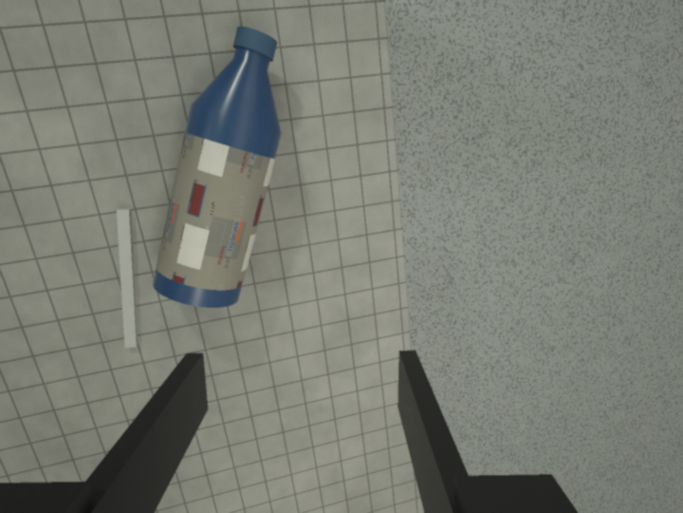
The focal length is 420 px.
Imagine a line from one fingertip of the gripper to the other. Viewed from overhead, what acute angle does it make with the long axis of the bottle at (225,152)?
72°

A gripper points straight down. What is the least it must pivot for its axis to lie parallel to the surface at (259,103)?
51°

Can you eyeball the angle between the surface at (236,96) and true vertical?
61°

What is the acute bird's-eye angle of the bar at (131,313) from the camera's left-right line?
85°

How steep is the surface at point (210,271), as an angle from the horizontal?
11°

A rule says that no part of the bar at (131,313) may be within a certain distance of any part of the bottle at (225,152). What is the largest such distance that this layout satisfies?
0.029 metres

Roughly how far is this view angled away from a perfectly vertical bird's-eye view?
20°

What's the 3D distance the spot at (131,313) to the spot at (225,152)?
0.179 metres

